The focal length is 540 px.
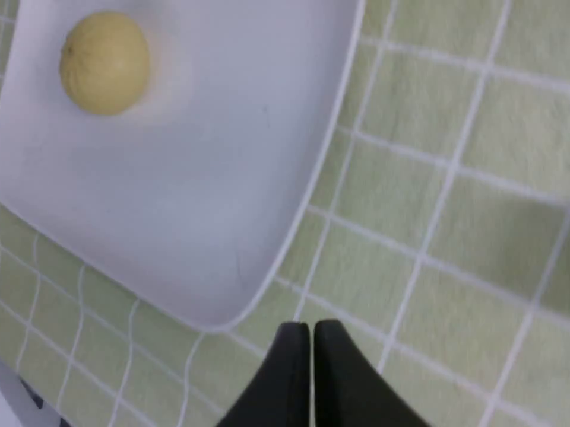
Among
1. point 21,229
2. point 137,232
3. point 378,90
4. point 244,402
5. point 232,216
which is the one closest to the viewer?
point 244,402

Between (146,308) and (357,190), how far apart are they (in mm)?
149

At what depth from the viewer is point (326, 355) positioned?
0.097 meters

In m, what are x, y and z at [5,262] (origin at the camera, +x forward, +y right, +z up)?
(0.392, -0.202, -0.036)

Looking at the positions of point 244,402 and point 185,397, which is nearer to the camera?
point 244,402

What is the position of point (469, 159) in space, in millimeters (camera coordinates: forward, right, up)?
(229, 78, 23)

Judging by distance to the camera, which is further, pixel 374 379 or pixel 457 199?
pixel 457 199

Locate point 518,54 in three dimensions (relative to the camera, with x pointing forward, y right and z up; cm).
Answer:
(21.9, 9.4, 6.4)

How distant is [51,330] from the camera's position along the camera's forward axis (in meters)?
0.366

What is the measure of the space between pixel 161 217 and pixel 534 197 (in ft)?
0.644

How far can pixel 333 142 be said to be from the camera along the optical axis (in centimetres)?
26.0

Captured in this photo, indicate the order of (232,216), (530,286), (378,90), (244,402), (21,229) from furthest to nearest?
(21,229) → (232,216) → (378,90) → (530,286) → (244,402)

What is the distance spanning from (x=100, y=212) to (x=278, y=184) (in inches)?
5.15

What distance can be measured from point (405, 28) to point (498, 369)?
0.502 ft

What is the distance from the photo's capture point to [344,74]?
23.6 centimetres

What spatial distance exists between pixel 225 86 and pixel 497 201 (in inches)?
5.87

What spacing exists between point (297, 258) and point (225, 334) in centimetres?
6.1

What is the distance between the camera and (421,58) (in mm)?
239

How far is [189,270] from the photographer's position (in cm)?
29.9

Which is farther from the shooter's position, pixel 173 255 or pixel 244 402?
pixel 173 255

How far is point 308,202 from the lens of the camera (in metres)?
0.268

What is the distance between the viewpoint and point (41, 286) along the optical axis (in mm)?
371

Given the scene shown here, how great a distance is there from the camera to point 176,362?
12.17 inches
